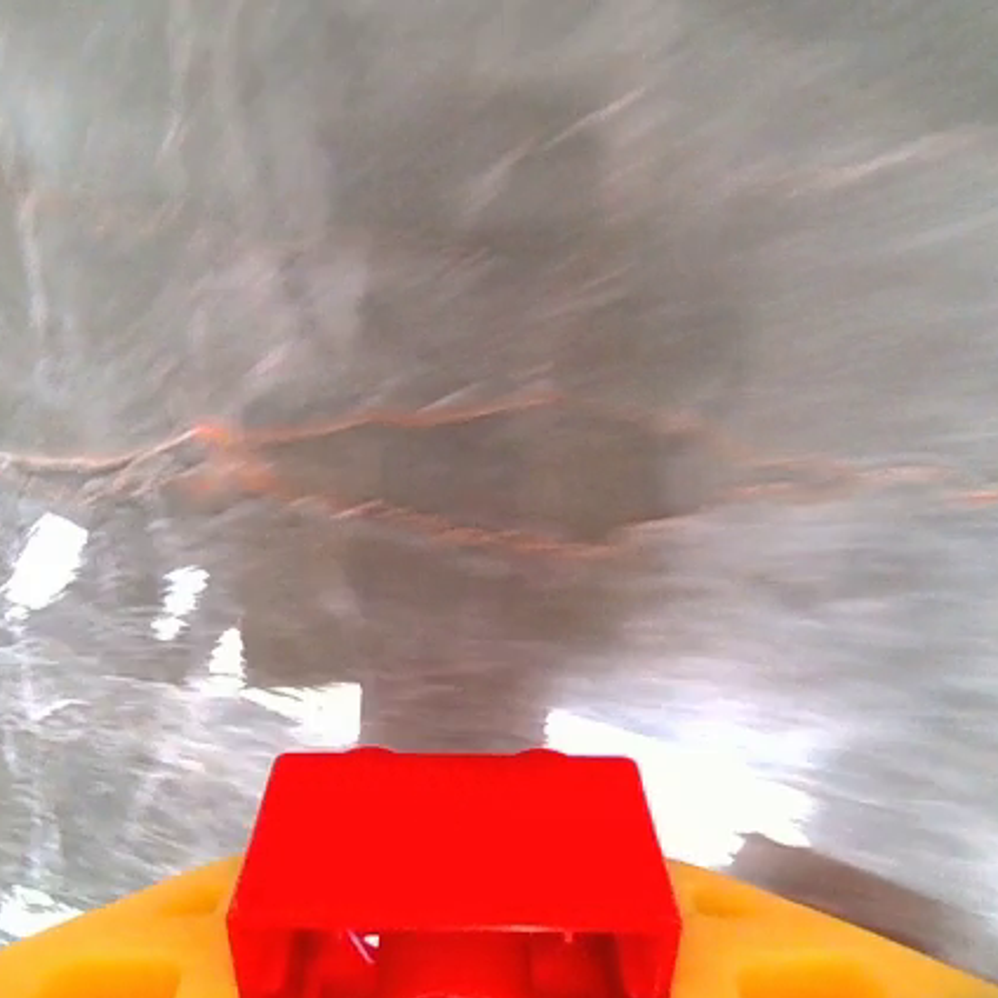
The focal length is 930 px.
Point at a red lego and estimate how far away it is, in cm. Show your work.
Position in the image: (457, 923)
Endpoints: (231, 939), (676, 939)
Size in the image = 676 - 231 = 445 px
Actual size ≈ 3.3 cm
Distance = focal length · actual size / size in the image = 930 · 3.3 / 445 = 6.9 cm
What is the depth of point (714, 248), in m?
0.097
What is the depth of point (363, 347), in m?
0.101
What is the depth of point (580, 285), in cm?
9.8
